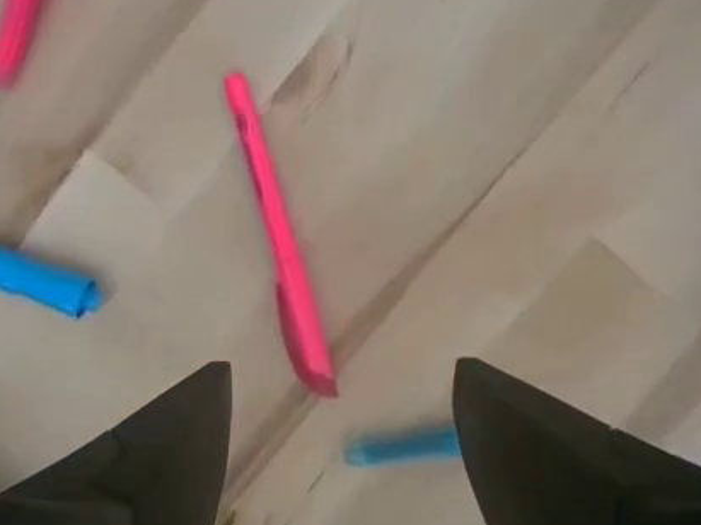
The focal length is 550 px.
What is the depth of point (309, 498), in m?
0.258
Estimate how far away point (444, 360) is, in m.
0.244
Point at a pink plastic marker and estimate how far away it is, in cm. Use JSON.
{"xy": [301, 324], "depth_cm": 23.1}
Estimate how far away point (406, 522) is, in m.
0.261
